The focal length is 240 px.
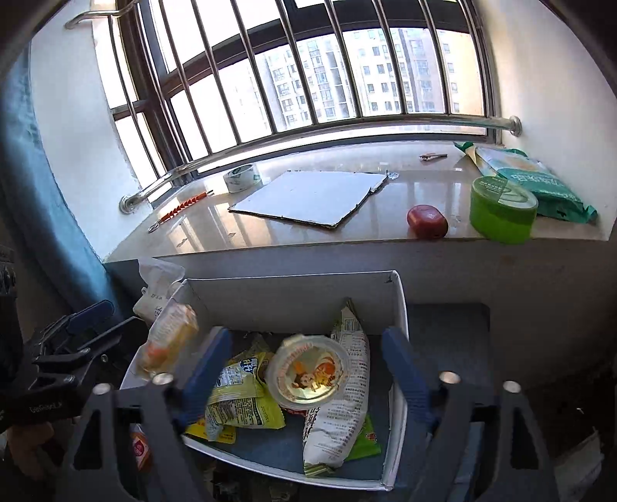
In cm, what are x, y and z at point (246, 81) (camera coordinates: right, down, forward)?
(-17.0, -55.4, 53.1)

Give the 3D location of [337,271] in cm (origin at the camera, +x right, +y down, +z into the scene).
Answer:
(4.5, 0.5, 31.9)

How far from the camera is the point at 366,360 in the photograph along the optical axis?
0.233 meters

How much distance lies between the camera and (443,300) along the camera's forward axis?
31.5 cm

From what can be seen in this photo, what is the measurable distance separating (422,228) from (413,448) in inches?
10.11

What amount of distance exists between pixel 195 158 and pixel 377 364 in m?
0.894

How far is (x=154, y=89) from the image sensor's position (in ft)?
1.955

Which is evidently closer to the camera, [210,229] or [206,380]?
[206,380]

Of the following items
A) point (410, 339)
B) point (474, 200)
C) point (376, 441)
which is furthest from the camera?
point (410, 339)

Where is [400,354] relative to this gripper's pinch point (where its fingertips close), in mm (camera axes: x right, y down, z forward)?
(38, -1, -42)

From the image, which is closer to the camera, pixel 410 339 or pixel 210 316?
pixel 410 339

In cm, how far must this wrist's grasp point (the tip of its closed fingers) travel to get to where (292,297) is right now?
15.9

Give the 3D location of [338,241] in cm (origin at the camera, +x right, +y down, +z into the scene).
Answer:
(4.4, -3.3, 30.1)

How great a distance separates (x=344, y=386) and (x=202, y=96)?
0.866 meters

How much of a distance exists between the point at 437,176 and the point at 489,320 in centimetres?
28.5

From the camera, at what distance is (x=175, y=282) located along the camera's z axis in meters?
0.364

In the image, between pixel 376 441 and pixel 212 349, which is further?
pixel 376 441

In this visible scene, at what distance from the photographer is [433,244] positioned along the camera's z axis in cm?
26.0

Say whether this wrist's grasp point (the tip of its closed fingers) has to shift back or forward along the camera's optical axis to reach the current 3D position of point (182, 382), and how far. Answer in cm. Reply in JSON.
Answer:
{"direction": "back", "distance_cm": 5.7}

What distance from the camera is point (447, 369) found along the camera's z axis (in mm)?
244

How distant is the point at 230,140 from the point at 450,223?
0.704m

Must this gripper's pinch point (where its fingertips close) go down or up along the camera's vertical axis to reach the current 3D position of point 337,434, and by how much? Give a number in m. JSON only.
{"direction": "down", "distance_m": 0.112}

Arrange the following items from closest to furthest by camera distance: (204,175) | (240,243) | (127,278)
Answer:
(240,243), (127,278), (204,175)

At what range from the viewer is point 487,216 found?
223mm

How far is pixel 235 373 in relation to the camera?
0.837ft

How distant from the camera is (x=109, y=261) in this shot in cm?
50.6

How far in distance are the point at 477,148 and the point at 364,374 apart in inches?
22.26
